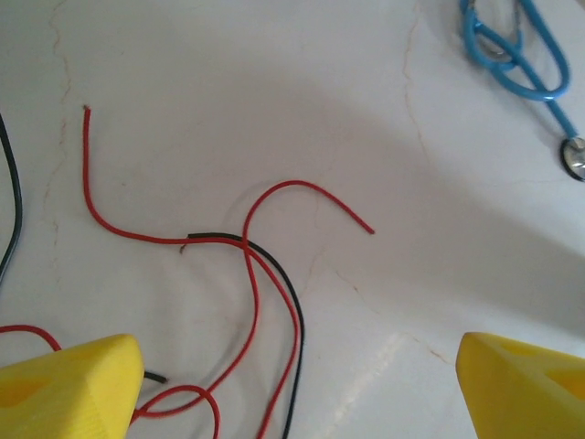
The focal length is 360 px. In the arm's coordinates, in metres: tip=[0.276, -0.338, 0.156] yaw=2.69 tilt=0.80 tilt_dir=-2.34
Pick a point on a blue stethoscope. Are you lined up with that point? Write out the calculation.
Blue stethoscope: at (506, 58)
Spot straight below the gripper: (232, 340)
Offset right in the image ~ 0.249 m
Offset up in the image ~ 0.251 m
Image right, in the arm's axes = (cos(yaw), sin(yaw)) = (cos(2.69), sin(2.69)) = (-0.900, 0.436)
Image up, in the arm's axes = (-sin(yaw), cos(yaw)) = (-0.436, -0.900)
Move = offset right * image right + offset up * image up = 0.249 * (-0.900, 0.436) + 0.251 * (-0.436, -0.900) = (-0.334, -0.117) m
New position = tip + move = (0.276, -0.338) + (-0.334, -0.117) = (-0.058, -0.455) m
Distance to move = sqrt((-0.334)**2 + (-0.117)**2) = 0.354 m
Lined up (within 0.02 m)? 0.354 >= 0.02, so no
